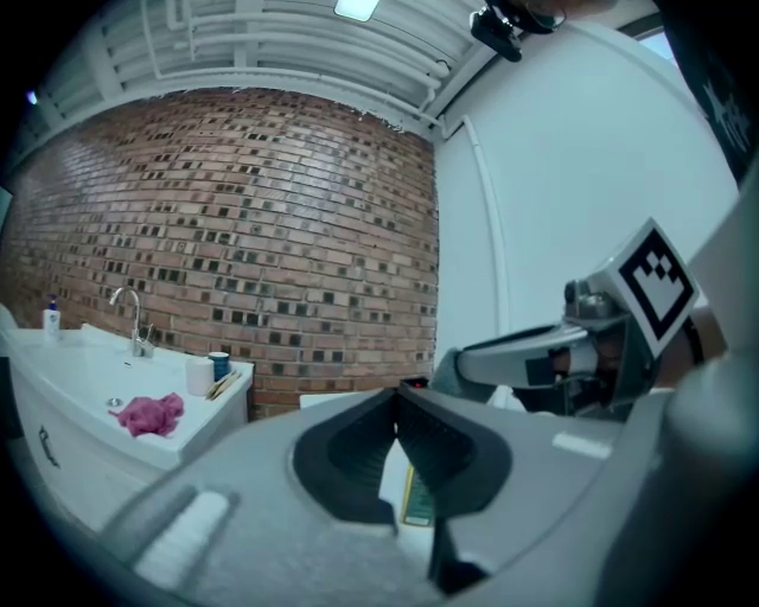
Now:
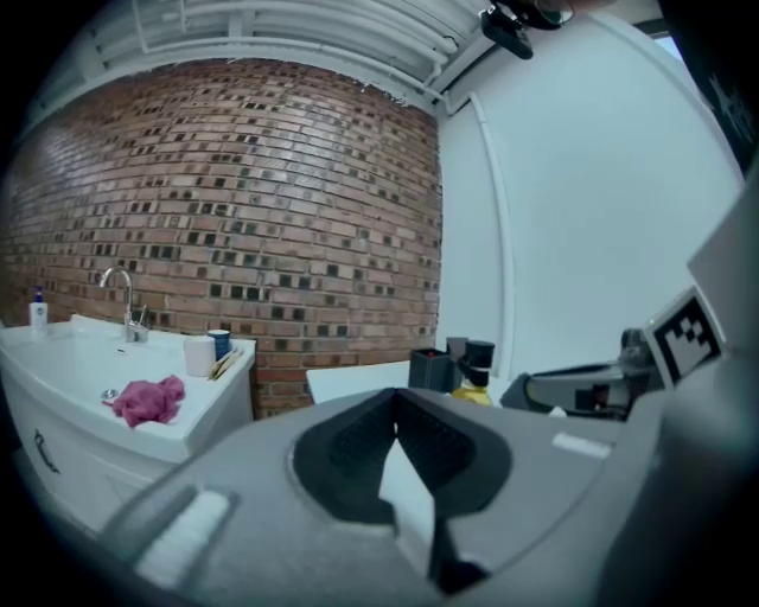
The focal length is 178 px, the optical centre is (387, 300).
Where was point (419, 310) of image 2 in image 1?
[415, 335]
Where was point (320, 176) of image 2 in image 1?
[318, 206]
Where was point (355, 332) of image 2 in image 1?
[350, 358]
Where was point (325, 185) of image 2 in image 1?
[322, 215]
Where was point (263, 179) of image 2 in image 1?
[264, 210]
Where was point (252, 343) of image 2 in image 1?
[250, 366]
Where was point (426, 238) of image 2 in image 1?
[422, 264]
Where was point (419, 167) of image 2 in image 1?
[415, 193]
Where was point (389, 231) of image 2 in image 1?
[385, 258]
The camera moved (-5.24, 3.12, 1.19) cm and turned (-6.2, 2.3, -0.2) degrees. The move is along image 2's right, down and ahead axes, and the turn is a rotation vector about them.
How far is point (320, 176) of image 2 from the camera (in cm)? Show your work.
Match in image 1: (318, 206)
Lens distortion: too large to triangulate
Estimated depth ~ 64.2 cm
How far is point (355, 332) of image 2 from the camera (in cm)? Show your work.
Match in image 1: (350, 358)
Lens distortion: small
Corrected for the turn = (350, 358) rotated by (6.2, -2.3, 0.2) degrees = (343, 338)
Disparity in x = 343 - 355 = -12 px
Pixels from centre = 343 - 387 = -44 px
Depth = (focal length * move right - pixels from centre * move ahead) / disparity = (178 * (-5.24) - (-44) * 1.19) / (-12) = (-932.72 - (-52.36)) / (-12) = -880.36 / (-12) = 73.4 cm
